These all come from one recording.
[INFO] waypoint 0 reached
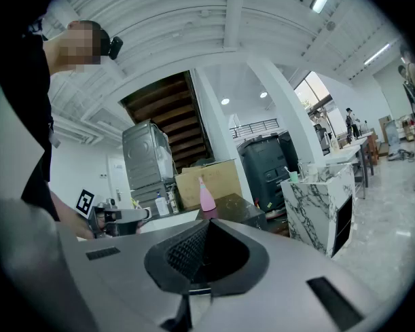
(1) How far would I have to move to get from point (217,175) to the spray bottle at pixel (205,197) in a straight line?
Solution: 0.27 m.
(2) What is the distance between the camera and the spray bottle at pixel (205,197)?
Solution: 0.58 m.
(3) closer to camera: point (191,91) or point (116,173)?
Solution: Point (191,91).
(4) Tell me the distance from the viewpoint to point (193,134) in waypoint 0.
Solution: 2.29 m.
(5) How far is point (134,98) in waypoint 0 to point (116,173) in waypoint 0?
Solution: 2.03 m.
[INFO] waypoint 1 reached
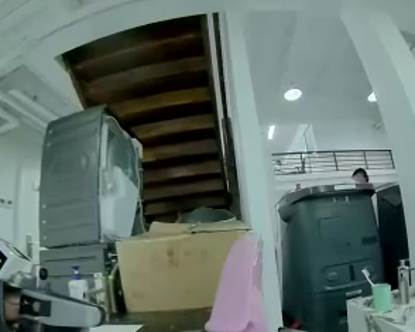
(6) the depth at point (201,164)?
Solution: 2.54 m.
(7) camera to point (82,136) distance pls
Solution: 1.30 m.
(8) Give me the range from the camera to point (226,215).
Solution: 1.68 m.
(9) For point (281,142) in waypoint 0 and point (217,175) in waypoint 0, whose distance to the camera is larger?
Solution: Point (281,142) in waypoint 0.
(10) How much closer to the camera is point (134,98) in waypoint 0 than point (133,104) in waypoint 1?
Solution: 0.68 m.
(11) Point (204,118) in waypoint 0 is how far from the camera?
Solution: 2.20 m.
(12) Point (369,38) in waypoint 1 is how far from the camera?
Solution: 1.10 m.
